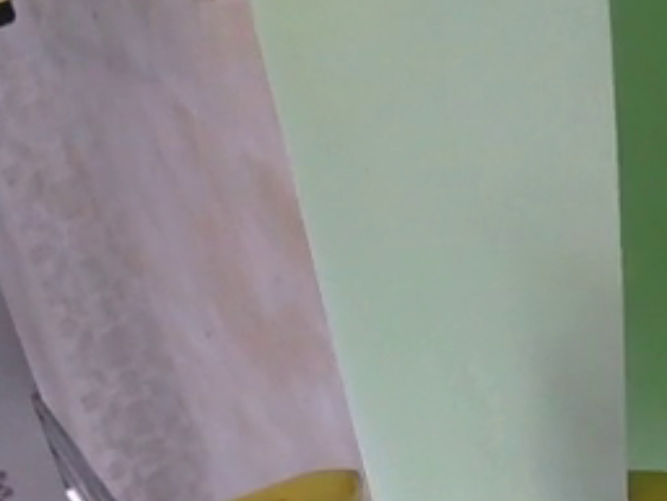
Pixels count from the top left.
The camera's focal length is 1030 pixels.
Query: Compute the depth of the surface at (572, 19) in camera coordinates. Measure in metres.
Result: Approx. 0.091 metres.
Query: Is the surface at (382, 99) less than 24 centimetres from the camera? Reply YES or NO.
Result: YES.
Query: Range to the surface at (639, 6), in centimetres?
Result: Approx. 8.3 centimetres.
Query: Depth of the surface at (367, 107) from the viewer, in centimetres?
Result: Approx. 13.6 centimetres.
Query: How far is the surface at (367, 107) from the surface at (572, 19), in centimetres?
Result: Approx. 4.8 centimetres.
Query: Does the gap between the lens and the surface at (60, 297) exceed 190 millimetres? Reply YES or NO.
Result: YES.
